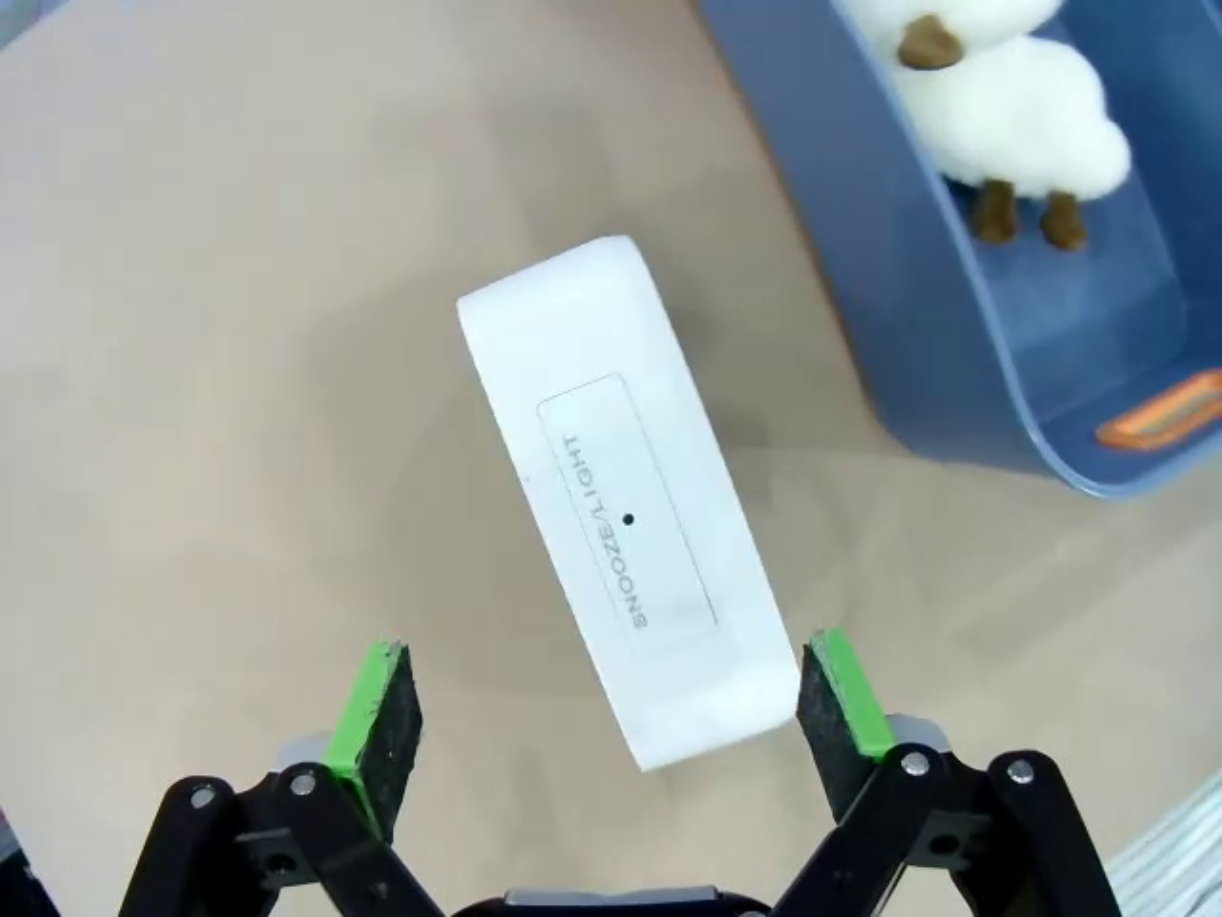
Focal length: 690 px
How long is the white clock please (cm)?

12.9 centimetres

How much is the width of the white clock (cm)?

4.6 centimetres

